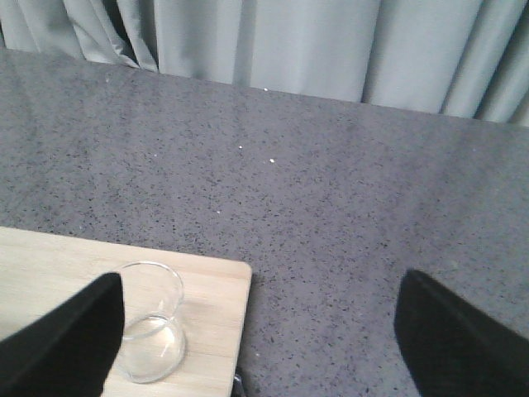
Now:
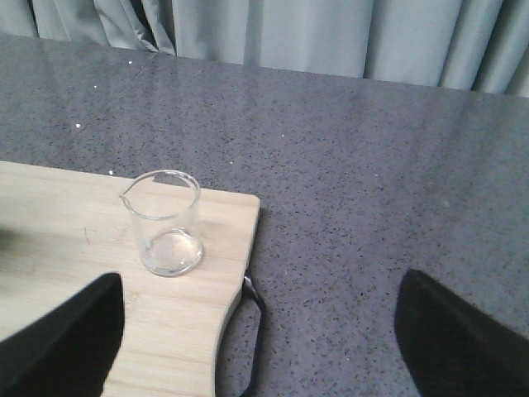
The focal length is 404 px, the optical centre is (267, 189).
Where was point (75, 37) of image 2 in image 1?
[46, 49]
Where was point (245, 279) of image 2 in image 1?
[234, 381]
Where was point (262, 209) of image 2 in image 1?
[253, 276]
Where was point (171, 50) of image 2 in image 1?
[153, 67]
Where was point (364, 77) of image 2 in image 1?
[362, 101]
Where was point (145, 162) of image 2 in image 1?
[120, 212]
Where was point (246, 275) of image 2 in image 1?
[236, 373]
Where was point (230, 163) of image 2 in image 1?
[217, 212]
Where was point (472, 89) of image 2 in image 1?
[476, 117]
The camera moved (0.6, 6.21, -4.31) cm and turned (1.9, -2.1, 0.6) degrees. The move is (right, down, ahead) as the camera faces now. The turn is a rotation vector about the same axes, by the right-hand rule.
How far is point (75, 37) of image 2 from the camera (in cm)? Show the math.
In image 1: (46, 49)
Lens distortion: small
Corrected for the turn = (46, 49) rotated by (-1.9, 2.1, -0.6) degrees = (66, 68)
Shift in y = 68 - 37 = 31 px
Pixels from centre = 68 - 189 = -121 px
Depth = (focal length × move down - pixels from centre × move ahead) / shift = (404 × 6.21 - (-121) × (-4.31)) / 31 = (2508.84 - 521.51) / 31 = 1987.33 / 31 = 64.1 cm
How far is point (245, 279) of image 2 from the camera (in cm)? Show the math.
In image 1: (234, 381)
Lens distortion: small
Corrected for the turn = (234, 381) rotated by (-1.9, 2.1, -0.6) degrees = (251, 398)
Shift in y = 398 - 279 = 119 px
Pixels from centre = 398 - 189 = 209 px
Depth = (focal length × move down - pixels from centre × move ahead) / shift = (404 × 6.21 - 209 × (-4.31)) / 119 = (2508.84 - (-900.79)) / 119 = 3409.63 / 119 = 28.7 cm
